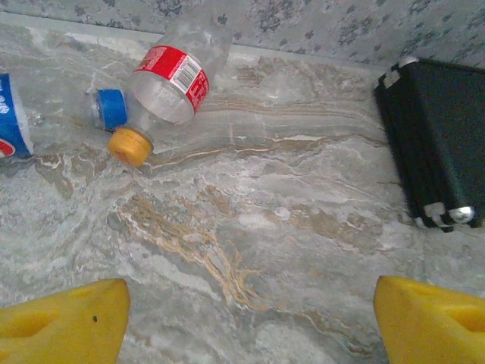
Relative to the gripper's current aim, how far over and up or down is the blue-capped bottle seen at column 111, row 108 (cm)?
11.0 to the left, 2.4 up
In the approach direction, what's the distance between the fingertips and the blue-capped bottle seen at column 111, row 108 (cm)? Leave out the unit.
16.5
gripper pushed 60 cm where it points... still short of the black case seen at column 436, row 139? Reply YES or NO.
NO.
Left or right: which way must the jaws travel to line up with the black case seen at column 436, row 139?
right
